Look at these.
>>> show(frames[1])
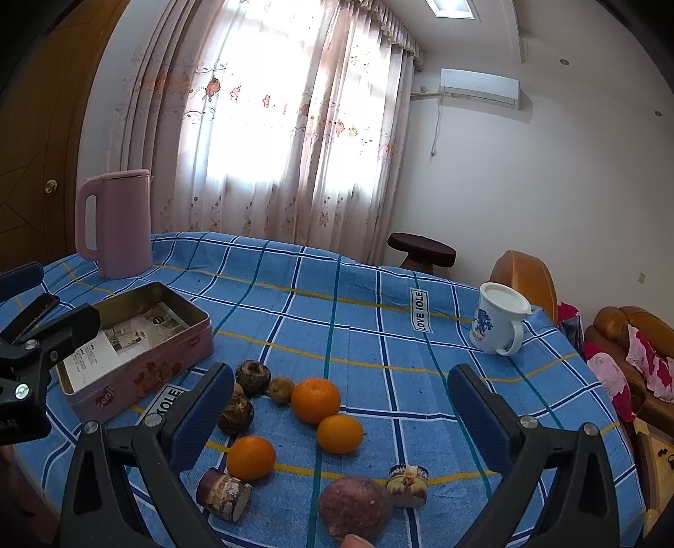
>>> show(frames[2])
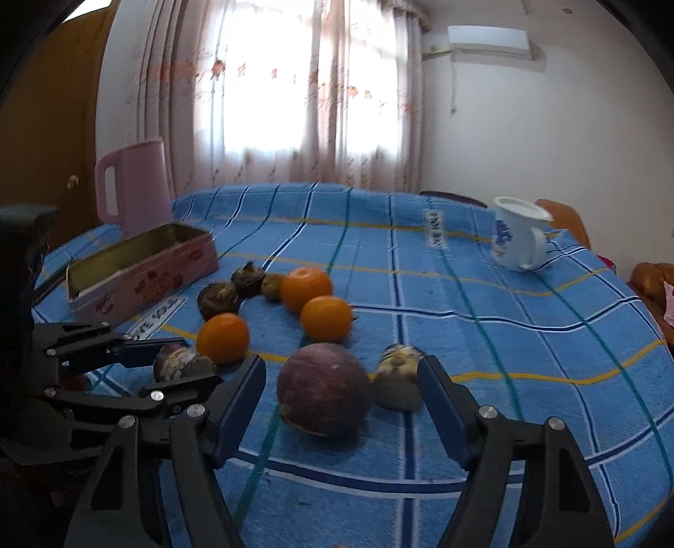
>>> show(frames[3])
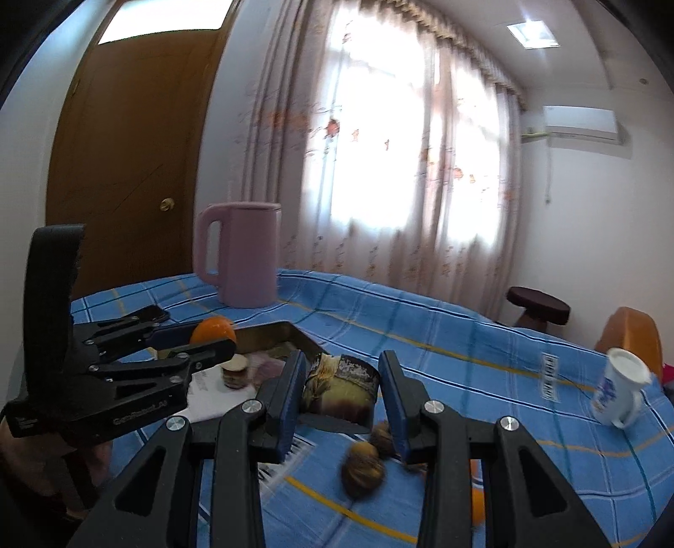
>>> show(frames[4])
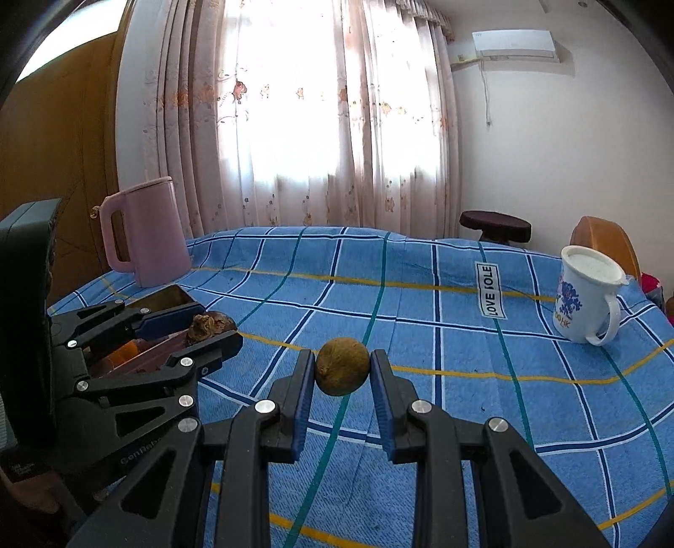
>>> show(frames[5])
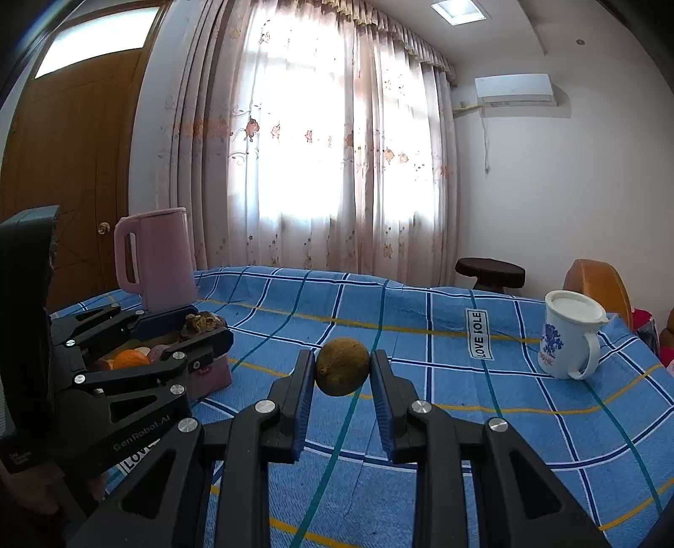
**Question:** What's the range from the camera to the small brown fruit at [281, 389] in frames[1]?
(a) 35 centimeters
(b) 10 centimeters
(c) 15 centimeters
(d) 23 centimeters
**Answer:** d

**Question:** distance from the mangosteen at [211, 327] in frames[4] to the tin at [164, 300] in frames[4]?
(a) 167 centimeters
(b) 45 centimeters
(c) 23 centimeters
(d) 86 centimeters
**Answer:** c

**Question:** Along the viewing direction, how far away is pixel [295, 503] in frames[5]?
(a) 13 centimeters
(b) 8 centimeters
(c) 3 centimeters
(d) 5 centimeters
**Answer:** a

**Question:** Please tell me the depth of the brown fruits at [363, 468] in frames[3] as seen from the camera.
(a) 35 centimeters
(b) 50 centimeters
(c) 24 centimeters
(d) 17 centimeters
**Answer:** d

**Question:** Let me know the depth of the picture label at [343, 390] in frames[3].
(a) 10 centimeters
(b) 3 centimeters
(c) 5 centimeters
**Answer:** a

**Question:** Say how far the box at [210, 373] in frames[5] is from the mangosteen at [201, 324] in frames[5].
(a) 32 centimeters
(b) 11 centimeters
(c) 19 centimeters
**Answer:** b

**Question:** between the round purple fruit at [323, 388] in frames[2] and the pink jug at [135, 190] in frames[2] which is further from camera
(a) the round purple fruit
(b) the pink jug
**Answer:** b

